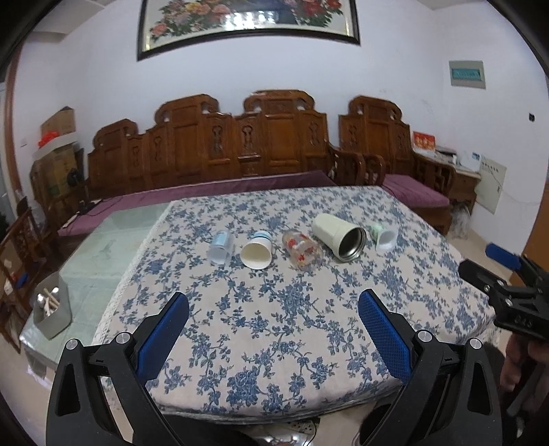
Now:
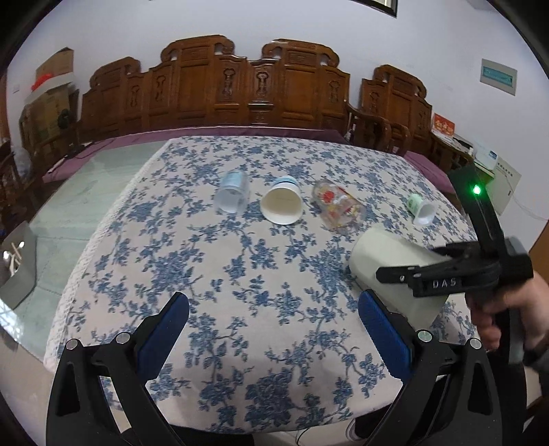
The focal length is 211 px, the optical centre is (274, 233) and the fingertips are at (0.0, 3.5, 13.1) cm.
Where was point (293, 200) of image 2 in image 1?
[264, 251]
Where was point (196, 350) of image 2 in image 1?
[196, 356]
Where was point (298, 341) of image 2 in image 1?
[264, 349]
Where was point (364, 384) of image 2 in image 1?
[315, 379]
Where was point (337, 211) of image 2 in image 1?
[299, 254]
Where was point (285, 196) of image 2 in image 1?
[258, 248]
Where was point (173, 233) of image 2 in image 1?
[179, 281]
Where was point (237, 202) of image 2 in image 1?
[225, 255]
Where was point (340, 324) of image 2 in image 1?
[297, 336]
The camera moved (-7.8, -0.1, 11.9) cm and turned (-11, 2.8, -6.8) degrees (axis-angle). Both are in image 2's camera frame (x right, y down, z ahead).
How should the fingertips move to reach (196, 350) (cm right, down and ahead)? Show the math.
Match in image 1: (196, 356)
Lens distortion: too large to triangulate
Depth ≈ 19.7 cm
Right of the camera ≈ -8.7 cm
Down from the camera ≈ 13.1 cm
From the fingertips = (right, down, depth) - fingertips = (-8.7, 13.1, 19.7) - (0.0, 3.5, 13.1) = (-8.7, 9.6, 6.6) cm
If I closed now, would that point be between the fingertips? no
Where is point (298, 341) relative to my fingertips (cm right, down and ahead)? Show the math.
Match in image 1: (264, 349)
Lens distortion: too large to triangulate
Depth ≈ 21.8 cm
Right of the camera ≈ 2.7 cm
Down from the camera ≈ 12.4 cm
From the fingertips = (right, down, depth) - fingertips = (2.7, 12.4, 21.8) - (0.0, 3.5, 13.1) = (2.7, 8.9, 8.7) cm
If I closed now, would that point be between the fingertips? no
